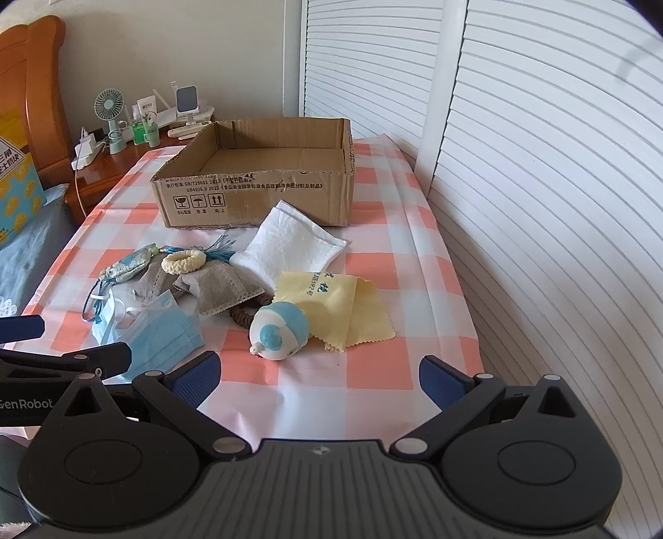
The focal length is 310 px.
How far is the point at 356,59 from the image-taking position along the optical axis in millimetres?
637

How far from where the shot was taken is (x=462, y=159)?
420 mm

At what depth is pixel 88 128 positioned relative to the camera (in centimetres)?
78.0

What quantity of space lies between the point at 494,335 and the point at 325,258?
326mm

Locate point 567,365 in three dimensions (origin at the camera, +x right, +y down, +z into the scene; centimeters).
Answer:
(33.9, 11.2, 31.3)

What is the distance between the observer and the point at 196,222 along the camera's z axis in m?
0.379

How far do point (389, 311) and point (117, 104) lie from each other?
3.150 feet

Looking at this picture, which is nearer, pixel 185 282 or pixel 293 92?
pixel 185 282

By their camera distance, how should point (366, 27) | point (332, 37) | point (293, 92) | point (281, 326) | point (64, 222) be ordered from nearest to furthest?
point (281, 326) < point (366, 27) < point (64, 222) < point (332, 37) < point (293, 92)

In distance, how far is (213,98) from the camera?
3.102 ft

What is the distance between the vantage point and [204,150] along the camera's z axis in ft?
1.579

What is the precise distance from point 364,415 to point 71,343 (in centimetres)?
31.4

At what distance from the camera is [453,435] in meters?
0.058

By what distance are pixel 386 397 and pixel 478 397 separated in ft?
0.565

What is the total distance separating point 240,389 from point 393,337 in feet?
0.468

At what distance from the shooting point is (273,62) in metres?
0.927

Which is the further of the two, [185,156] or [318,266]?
[185,156]

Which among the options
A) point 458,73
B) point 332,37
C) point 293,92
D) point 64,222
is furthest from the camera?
point 293,92

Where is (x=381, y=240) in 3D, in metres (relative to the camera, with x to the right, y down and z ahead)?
(0.074, -0.053, 0.370)

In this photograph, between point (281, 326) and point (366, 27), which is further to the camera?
point (366, 27)

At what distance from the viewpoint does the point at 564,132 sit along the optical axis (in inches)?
9.45

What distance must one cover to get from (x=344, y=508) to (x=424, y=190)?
0.561 metres

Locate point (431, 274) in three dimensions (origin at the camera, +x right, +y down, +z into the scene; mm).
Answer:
(125, -11, 333)
